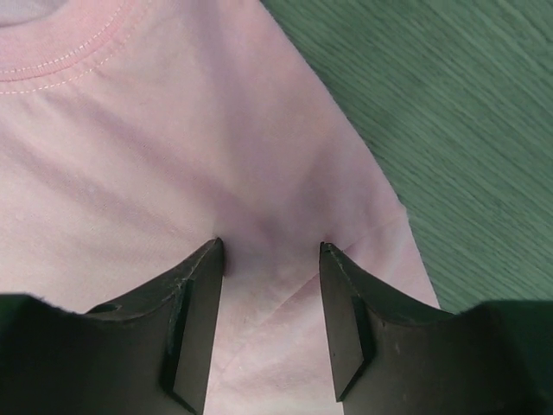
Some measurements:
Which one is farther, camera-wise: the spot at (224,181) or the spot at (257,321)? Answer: The spot at (257,321) is deeper.
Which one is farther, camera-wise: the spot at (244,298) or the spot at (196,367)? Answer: The spot at (244,298) is deeper.
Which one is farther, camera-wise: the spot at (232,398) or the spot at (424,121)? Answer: The spot at (232,398) is deeper.
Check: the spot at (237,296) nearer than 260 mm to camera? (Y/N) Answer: Y.
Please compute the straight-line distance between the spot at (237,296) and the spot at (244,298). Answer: ~4 mm
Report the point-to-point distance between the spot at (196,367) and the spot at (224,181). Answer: 72 mm or so.
